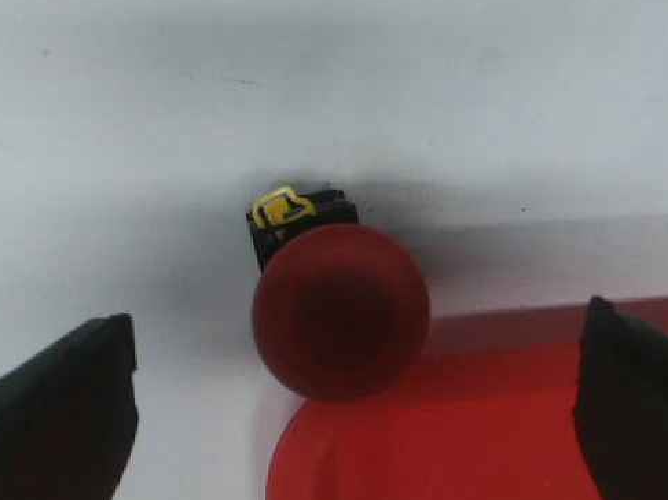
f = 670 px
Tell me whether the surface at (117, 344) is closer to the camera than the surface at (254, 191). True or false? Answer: true
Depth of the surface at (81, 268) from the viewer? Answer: around 0.208 meters
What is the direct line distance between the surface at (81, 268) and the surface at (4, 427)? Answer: around 0.138 meters
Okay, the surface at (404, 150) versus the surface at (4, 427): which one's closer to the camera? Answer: the surface at (4, 427)
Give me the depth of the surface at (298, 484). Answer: around 0.199 meters
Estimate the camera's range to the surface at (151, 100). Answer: around 0.203 meters
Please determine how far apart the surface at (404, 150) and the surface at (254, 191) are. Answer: around 0.050 meters
